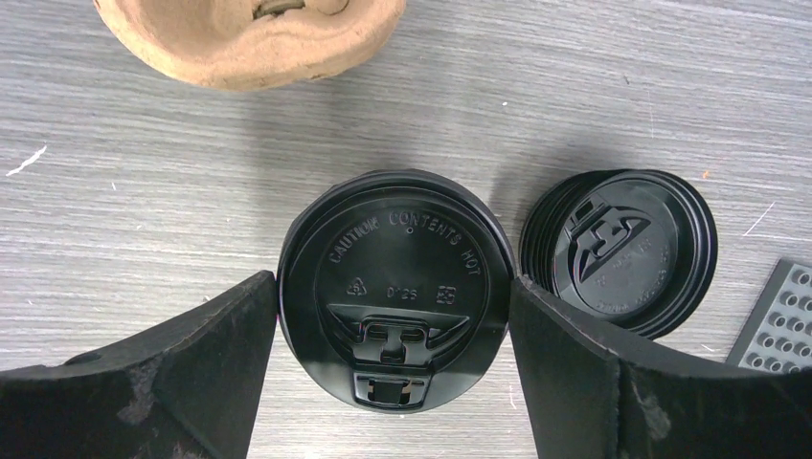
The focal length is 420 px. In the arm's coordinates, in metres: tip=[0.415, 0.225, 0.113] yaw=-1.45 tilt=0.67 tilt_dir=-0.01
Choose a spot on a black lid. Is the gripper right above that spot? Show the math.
Black lid: at (392, 287)
Where the gripper would land: (392, 284)
Offset right in the picture ≈ -0.001 m
Offset up in the picture ≈ 0.002 m
Picture right, in the arm's axes = (cos(yaw), sin(yaw)) = (cos(-1.45), sin(-1.45)) = (0.121, -0.993)
Picture up, in the arm's axes = (-sin(yaw), cos(yaw)) = (0.993, 0.121)
Move = offset right × picture right + offset up × picture up = -0.001 × (0.121, -0.993) + 0.002 × (0.993, 0.121) = (0.002, 0.001) m
Target = tip + move = (0.415, 0.225) + (0.002, 0.001) = (0.417, 0.226) m
Length of the move = √(0.002² + 0.001²) = 0.002 m
Lined up (within 0.02 m)? 0.002 < 0.02, so yes
